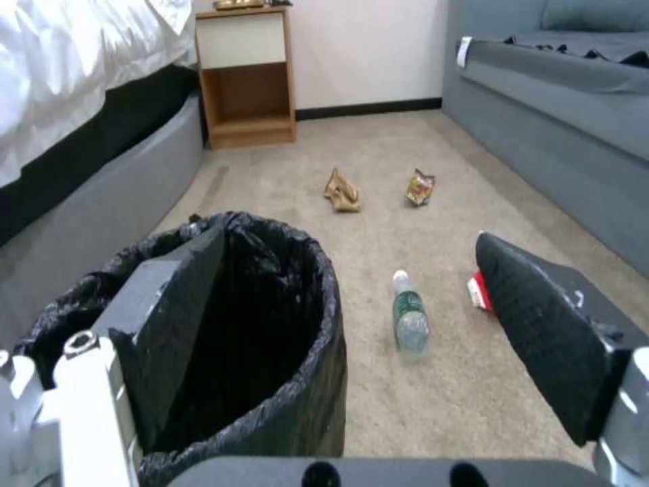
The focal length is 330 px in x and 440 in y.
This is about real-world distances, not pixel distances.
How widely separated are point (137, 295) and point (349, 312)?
24.68 inches

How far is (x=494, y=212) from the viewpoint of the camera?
3.190 feet

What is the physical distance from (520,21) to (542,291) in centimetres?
185.9

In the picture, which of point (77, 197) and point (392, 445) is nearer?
point (392, 445)

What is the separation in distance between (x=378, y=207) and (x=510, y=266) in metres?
0.93

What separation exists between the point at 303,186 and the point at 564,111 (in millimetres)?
794

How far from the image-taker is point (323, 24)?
1.69 metres

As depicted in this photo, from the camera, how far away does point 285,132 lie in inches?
61.39

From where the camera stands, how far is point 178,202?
1.15m

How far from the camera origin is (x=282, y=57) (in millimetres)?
1429

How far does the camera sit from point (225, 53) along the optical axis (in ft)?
4.60

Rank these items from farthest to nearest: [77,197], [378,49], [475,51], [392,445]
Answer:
[378,49] → [475,51] → [77,197] → [392,445]

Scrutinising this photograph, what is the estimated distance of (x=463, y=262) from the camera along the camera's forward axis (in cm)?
81.1

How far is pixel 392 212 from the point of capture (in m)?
1.02

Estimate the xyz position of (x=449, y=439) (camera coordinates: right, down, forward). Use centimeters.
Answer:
(18.9, 22.2, 49.1)

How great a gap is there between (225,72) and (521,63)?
4.264ft

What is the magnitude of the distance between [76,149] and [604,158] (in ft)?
3.97

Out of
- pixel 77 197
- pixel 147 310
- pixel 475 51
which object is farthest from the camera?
pixel 475 51

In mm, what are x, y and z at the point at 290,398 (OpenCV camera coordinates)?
(-21, 73, 204)

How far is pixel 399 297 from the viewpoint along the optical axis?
0.64m

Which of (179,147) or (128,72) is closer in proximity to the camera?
(128,72)

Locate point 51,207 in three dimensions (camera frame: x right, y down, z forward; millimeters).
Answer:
(-554, -52, 664)

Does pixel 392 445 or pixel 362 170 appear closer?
pixel 392 445
